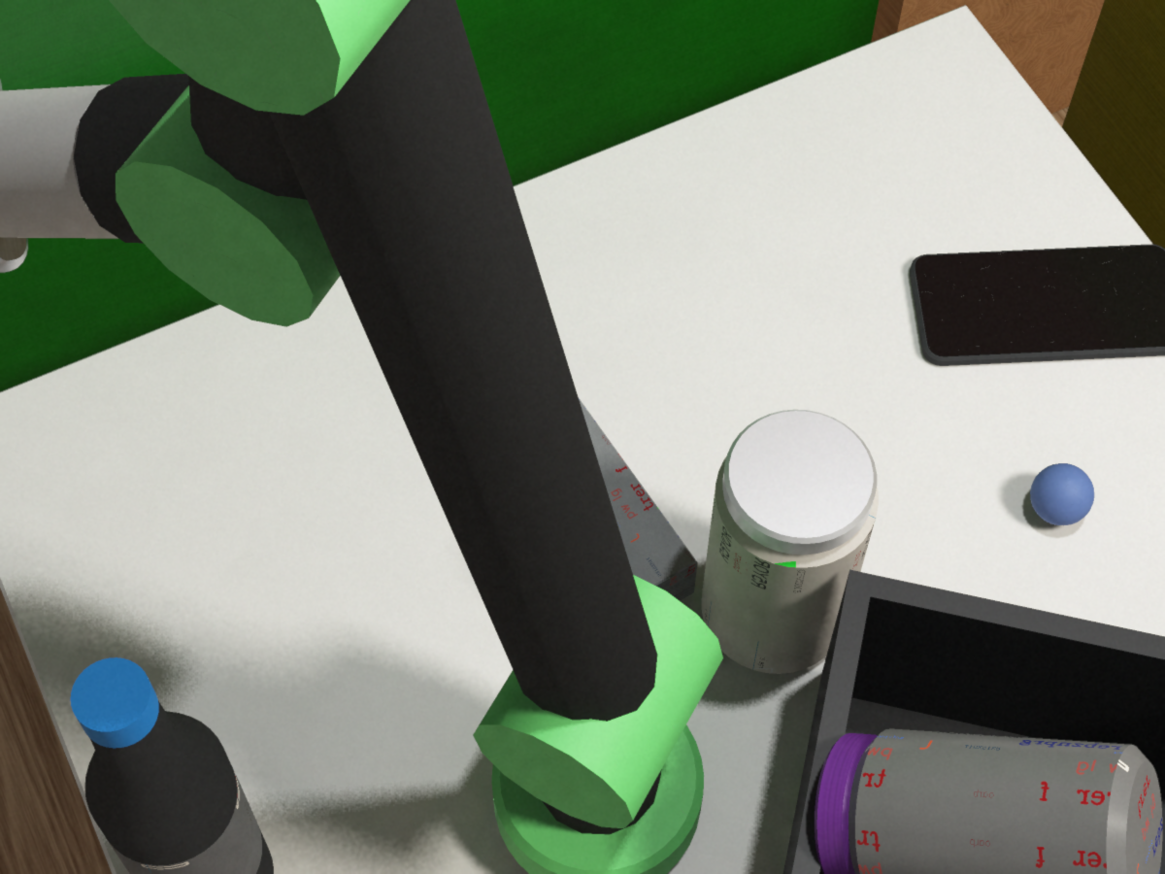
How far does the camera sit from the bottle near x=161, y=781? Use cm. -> 78.6
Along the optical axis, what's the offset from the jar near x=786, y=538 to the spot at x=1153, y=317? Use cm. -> 22.3
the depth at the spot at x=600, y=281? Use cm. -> 111.3
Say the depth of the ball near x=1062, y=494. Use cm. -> 101.1
